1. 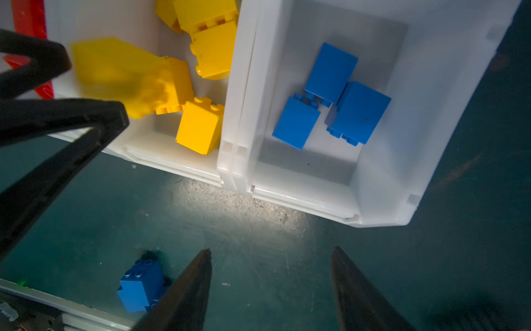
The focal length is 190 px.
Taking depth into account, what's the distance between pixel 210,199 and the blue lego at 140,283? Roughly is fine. The distance is about 14 cm.
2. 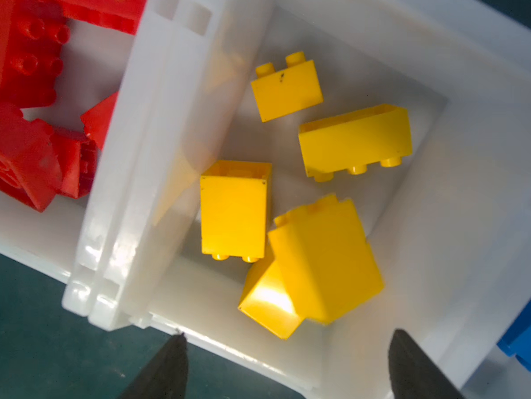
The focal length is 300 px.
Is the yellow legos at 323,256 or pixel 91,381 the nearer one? Should be the yellow legos at 323,256.
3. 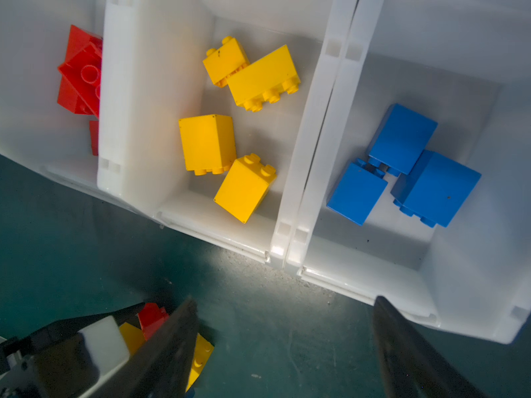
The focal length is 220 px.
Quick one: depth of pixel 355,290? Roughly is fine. 16 cm, roughly.
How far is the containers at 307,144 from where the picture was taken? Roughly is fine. Looks like 11 cm.
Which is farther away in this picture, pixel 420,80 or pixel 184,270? Pixel 184,270.
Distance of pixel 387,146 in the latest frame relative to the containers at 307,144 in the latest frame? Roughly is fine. My estimate is 8 cm.
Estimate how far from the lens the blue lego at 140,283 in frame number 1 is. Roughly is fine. 23 cm, roughly.
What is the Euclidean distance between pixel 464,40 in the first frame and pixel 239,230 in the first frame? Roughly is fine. They're about 24 cm apart.
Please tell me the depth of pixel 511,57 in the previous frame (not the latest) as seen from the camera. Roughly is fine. Around 8 cm.
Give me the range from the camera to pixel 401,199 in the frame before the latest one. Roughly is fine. The depth is 16 cm.
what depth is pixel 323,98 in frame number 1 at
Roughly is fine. Depth: 17 cm.
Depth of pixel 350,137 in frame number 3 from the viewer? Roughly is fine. Depth: 18 cm.
